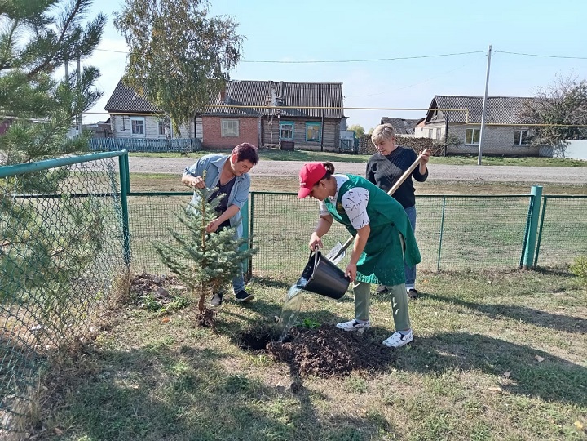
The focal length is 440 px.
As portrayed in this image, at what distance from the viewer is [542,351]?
3580 millimetres

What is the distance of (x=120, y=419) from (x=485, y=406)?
224 cm

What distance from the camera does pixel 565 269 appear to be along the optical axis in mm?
5824

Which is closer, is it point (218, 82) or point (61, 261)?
point (61, 261)

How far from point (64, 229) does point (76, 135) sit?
83 centimetres

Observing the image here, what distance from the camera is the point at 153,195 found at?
498cm

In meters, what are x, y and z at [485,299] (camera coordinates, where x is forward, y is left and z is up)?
(4.75, -2.09, -0.85)

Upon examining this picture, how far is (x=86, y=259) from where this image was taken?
11.2 ft

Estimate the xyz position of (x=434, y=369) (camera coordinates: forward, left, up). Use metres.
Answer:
(3.23, -1.04, -1.10)

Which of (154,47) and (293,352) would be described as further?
(154,47)

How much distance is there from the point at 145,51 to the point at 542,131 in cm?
2844

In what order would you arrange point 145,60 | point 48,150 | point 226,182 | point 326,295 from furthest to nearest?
point 145,60 > point 226,182 > point 326,295 > point 48,150

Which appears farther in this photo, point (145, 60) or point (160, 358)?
point (145, 60)

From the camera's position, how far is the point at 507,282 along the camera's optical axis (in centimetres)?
530

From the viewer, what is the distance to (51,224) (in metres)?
2.99

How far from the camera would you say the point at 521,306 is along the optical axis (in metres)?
4.57

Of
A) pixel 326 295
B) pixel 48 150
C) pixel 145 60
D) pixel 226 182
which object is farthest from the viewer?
pixel 145 60

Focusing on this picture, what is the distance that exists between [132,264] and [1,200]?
2.56 metres

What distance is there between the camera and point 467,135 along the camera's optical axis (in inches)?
1331

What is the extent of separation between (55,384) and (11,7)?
2.24 m

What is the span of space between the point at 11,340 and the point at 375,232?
2795 millimetres

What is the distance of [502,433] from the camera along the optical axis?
8.34ft

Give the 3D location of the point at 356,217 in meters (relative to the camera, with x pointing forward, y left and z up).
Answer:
(3.04, -0.44, 0.02)
